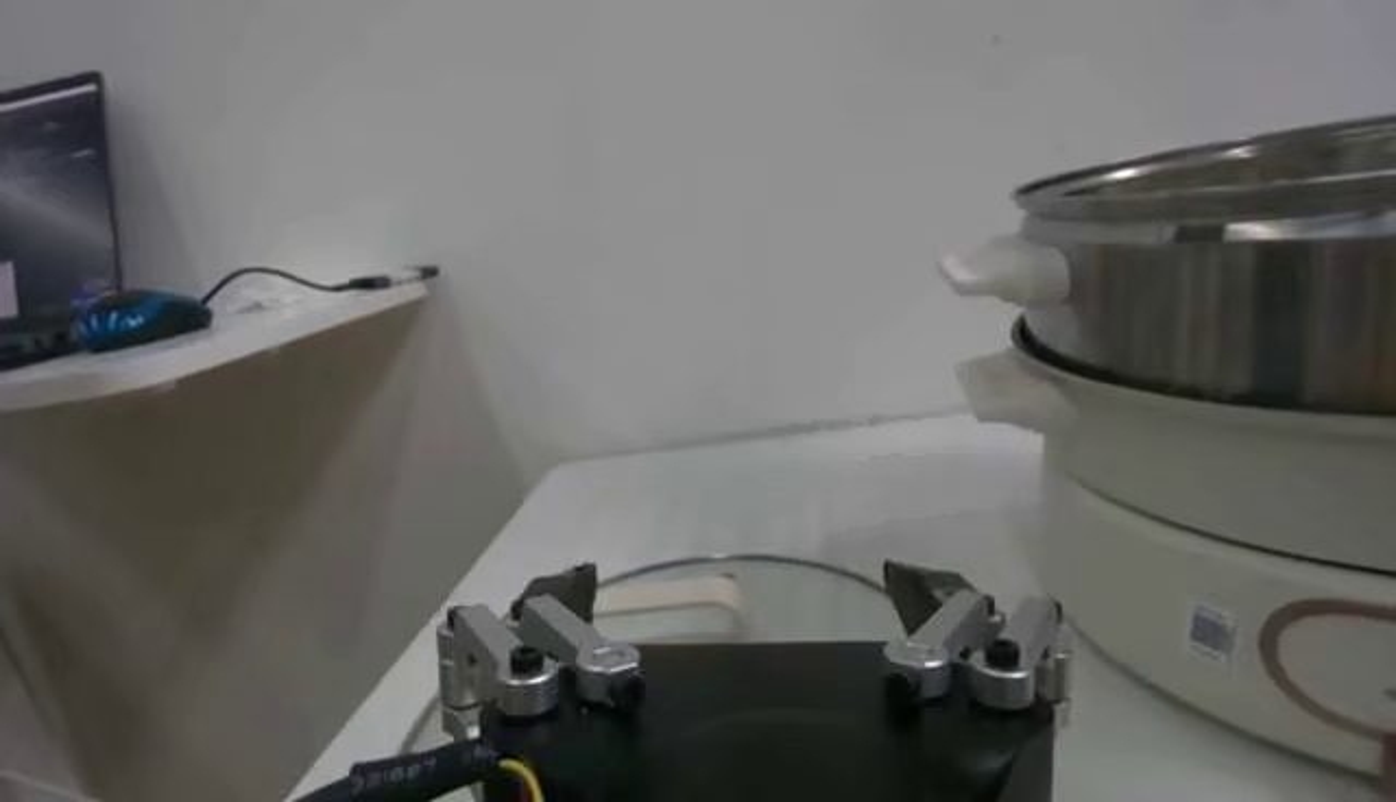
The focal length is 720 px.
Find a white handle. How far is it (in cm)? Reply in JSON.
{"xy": [1015, 271], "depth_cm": 30.7}
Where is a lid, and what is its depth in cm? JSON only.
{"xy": [1257, 188], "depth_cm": 22.0}
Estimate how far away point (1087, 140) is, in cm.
60.6
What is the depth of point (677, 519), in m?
0.574
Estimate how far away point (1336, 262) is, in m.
0.210
